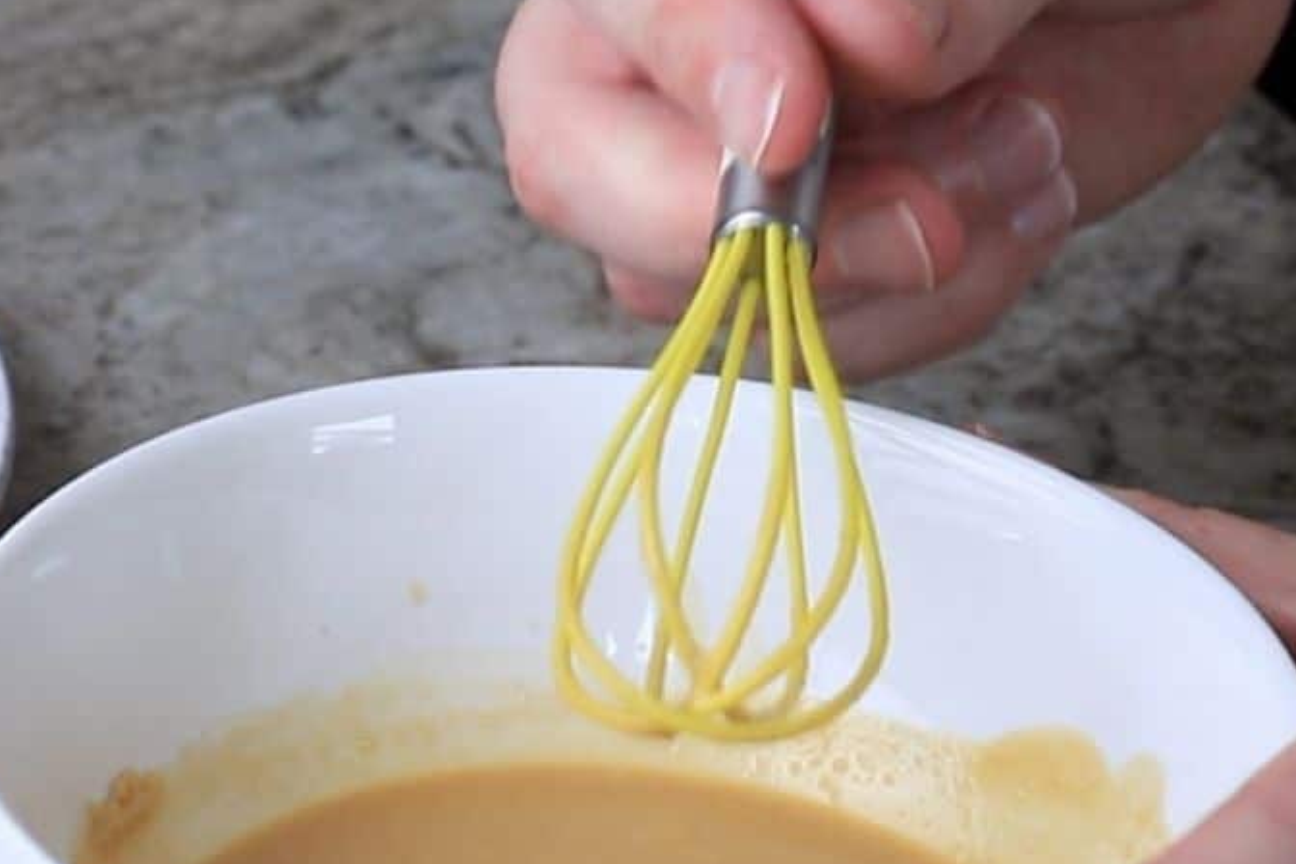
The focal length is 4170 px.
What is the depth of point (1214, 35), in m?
0.65
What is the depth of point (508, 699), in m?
0.54
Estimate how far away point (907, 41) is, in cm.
51.3
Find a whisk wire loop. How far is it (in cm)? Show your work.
Pixel: (641, 473)
Opposite edges: (695, 731), (764, 222)
Size in the image = sqrt((764 - 695)**2 + (731 - 222)**2) = 514 px
True size ~ 6.3 cm
Distance from the camera = focal length * true size / size in the image = 4170 * 6.3 / 514 = 51.1 cm
